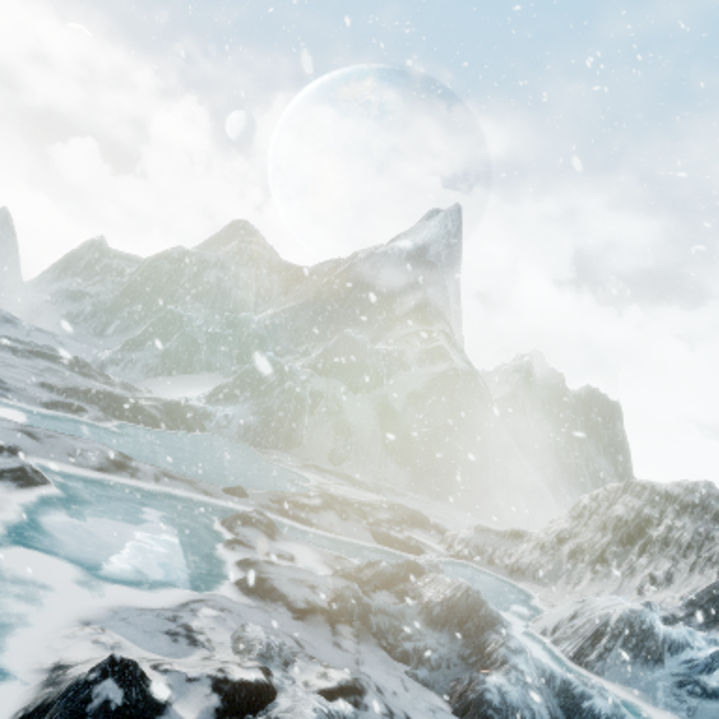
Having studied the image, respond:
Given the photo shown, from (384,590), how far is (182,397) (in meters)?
31.3

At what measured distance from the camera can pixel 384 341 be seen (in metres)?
55.8

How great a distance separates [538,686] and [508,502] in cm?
3689

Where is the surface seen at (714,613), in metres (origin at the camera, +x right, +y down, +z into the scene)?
(8.53, 6.07, 15.36)

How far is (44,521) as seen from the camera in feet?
32.1

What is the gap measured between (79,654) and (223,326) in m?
54.0

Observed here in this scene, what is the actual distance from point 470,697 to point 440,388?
4021cm

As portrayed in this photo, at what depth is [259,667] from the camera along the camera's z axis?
19.6 feet

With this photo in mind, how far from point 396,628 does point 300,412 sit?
32.0m

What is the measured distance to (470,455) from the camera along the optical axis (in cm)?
4435

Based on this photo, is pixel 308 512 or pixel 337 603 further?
pixel 308 512

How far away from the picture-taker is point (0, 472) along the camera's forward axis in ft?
33.2

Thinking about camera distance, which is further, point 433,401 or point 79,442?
point 433,401

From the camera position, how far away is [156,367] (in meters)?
47.6

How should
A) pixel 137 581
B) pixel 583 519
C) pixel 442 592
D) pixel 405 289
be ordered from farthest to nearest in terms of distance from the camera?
pixel 405 289 → pixel 583 519 → pixel 442 592 → pixel 137 581

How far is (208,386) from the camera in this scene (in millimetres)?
45971

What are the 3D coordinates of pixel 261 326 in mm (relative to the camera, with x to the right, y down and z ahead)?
(-9708, -3274, 58245)

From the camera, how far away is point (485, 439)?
153ft

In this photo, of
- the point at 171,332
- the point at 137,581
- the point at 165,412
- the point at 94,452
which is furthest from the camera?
the point at 171,332

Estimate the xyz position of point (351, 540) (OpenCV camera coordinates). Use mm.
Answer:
(-269, 4934, 17021)

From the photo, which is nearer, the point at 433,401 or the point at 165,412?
the point at 165,412

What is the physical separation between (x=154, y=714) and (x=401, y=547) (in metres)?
14.0

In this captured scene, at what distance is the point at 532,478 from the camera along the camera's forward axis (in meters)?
53.6
